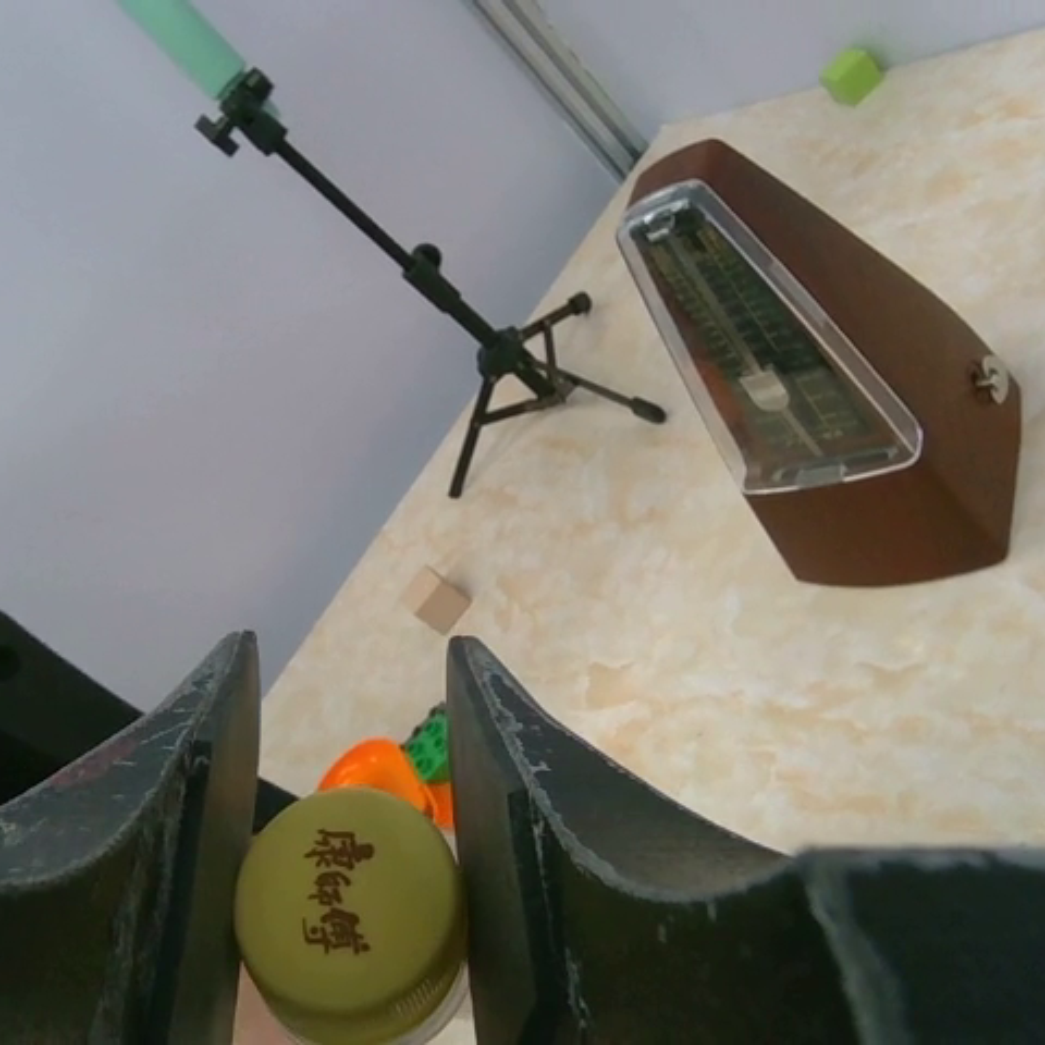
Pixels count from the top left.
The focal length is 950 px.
### Counting pixel columns from the left edge, does the brown wooden metronome sit in a higher-numbered column than the yellow cap at (347, 887)?
yes

### Which would a vertical shutter slit moving right-to-left across the frame expose first, the yellow cap at (347, 887) or the brown wooden metronome?
the brown wooden metronome

### Flicking between left and right images of a stereo camera here, which would appear to jump more: the yellow cap at (347, 887) or the brown wooden metronome?
the yellow cap

### If the picture loses rows of pixels from its bottom, does the brown wooden metronome outlast the yellow cap at (347, 887)?
yes

### If you index the photo as a matrix with rows counted from the top, does the yellow cap at (347, 887) sit in a later row than the brown wooden metronome?
yes

